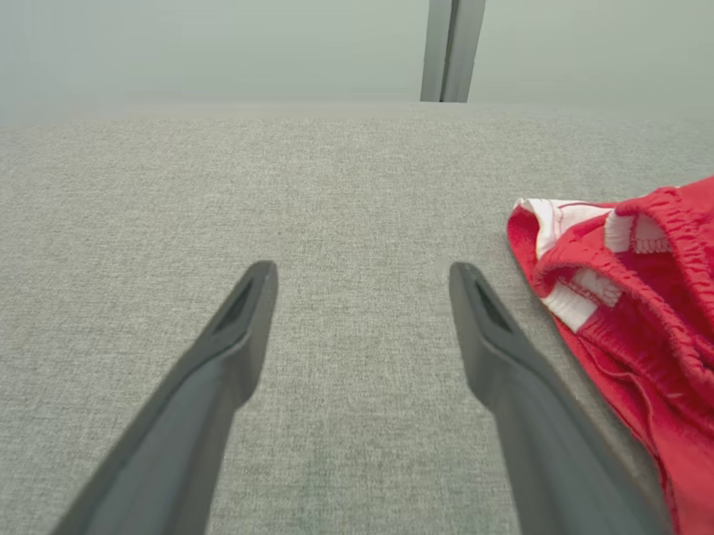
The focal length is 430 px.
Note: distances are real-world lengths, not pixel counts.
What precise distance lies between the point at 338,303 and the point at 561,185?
166 mm

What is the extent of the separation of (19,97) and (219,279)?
0.693m

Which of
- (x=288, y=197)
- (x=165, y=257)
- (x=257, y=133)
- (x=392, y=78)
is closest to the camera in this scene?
(x=165, y=257)

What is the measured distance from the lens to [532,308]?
0.197 meters

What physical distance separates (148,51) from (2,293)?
0.540m

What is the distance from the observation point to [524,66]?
646mm

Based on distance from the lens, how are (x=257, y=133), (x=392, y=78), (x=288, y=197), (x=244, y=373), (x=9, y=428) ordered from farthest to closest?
(x=392, y=78) > (x=257, y=133) > (x=288, y=197) > (x=9, y=428) > (x=244, y=373)

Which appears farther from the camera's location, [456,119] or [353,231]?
[456,119]

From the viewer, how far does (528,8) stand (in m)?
0.589

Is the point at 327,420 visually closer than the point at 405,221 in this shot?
Yes

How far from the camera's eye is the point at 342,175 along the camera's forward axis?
0.902 ft

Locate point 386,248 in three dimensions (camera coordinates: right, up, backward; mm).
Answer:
(16, 11, -225)

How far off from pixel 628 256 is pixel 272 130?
0.255m

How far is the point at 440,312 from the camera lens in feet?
0.642

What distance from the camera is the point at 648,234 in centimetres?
17.6

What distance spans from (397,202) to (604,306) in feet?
0.405

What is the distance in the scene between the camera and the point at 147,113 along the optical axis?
0.359m

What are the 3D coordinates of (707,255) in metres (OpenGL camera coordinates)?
(0.139, 0.005, -0.166)

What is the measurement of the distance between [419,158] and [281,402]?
19.3cm

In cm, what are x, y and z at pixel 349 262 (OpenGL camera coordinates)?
(-0.3, 0.3, -21.7)

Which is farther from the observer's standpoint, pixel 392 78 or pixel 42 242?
pixel 392 78

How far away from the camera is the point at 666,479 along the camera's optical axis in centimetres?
13.7

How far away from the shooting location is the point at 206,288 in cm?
20.6
